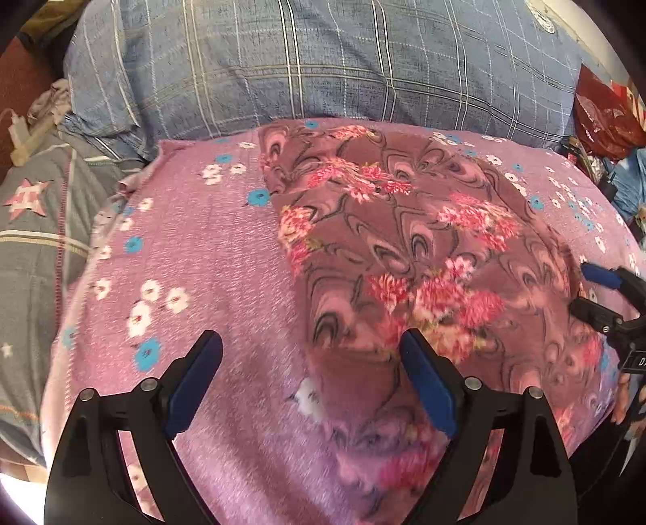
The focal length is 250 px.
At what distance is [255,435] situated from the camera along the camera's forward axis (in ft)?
0.35

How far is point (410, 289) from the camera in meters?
0.11

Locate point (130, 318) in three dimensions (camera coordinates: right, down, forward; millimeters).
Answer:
(-137, 40, 148)

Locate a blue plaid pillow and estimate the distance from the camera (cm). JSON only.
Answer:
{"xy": [323, 65], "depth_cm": 27.8}

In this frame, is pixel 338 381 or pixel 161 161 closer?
pixel 338 381

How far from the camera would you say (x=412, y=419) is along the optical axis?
0.08 meters

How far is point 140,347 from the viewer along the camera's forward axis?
13.6 centimetres

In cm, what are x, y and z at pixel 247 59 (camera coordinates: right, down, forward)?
(-9.7, -30.8, 26.7)

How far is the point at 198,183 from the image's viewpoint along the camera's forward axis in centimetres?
24.1

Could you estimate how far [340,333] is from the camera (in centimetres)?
10.2

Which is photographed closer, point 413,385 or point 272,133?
point 413,385

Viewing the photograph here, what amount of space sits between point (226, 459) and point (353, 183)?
18.1cm

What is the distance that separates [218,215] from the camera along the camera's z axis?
0.667ft

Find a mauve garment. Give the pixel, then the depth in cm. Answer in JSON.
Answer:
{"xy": [408, 242], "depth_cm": 12.7}

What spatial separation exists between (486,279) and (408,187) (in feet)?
0.27

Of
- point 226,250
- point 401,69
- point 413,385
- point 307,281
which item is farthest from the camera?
point 401,69

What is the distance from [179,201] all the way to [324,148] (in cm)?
15.5

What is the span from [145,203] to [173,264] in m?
0.13

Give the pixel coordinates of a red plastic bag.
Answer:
(606, 113)

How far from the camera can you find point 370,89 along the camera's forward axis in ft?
0.99

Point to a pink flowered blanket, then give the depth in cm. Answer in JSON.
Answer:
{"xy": [194, 250], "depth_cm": 17.7}
